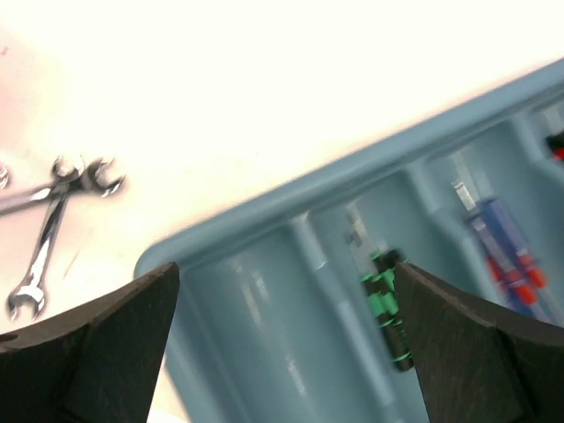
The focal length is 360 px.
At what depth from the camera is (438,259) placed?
336mm

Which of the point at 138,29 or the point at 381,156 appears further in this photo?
the point at 138,29

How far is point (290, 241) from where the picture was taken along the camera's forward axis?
329 mm

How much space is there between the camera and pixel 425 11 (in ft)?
1.317

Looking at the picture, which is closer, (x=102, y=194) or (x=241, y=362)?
(x=241, y=362)

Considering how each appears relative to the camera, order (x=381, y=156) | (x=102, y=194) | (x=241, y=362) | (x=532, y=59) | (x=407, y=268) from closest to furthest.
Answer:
(x=407, y=268) < (x=381, y=156) < (x=241, y=362) < (x=102, y=194) < (x=532, y=59)

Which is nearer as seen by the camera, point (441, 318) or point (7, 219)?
point (441, 318)

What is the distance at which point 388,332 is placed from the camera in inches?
13.60

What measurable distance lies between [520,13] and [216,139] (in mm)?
381

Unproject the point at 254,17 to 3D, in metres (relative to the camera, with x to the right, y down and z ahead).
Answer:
(-0.029, -0.204, 0.382)

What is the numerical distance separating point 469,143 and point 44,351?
395 millimetres

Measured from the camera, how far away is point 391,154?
28.9cm

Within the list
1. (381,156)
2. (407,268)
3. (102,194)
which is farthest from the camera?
(102,194)

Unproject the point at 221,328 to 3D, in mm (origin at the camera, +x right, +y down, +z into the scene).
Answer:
(-54, 105, 324)

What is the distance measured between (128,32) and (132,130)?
101 millimetres

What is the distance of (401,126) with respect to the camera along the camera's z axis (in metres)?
0.387

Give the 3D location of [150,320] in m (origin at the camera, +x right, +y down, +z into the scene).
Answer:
(-0.043, 0.036, 0.120)

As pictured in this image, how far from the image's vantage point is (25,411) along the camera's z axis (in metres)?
0.064

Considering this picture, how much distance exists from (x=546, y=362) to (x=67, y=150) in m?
0.396

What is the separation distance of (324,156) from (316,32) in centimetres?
13.6

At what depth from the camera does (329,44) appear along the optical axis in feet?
1.270

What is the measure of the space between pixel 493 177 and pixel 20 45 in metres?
0.490

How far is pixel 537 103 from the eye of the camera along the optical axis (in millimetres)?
345
